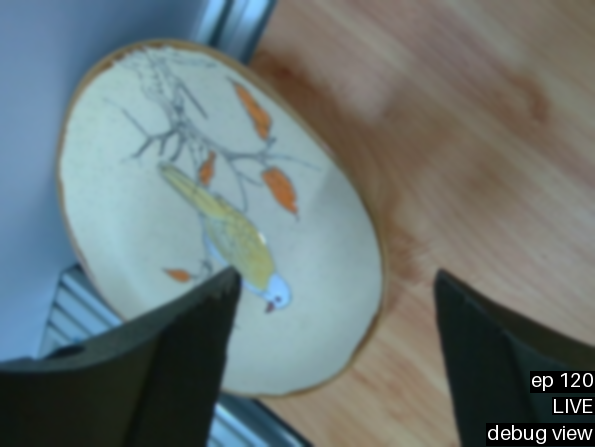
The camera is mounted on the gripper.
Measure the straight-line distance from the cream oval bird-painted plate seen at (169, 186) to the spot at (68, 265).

16.1 cm

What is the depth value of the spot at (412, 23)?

15.5 cm

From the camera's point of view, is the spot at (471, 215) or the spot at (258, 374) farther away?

the spot at (258, 374)

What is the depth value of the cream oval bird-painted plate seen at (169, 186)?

23.2 cm

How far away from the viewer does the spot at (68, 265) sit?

33.7 cm

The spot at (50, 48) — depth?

18.6 cm

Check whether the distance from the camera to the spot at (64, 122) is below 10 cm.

no

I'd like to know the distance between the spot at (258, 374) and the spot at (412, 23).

20.9 cm

